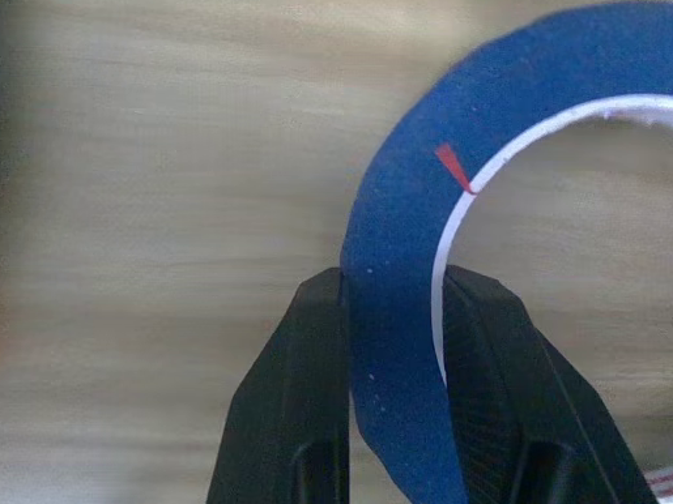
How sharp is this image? The image is somewhat soft and grainy, with little fine detail.
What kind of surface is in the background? A light, wood-grain surface
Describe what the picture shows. Two dark gripper fingers are on either side of the rim of a blue roll of tape with a small red mark, above a wood-grain surface.
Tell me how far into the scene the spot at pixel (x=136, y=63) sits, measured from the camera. 104 mm
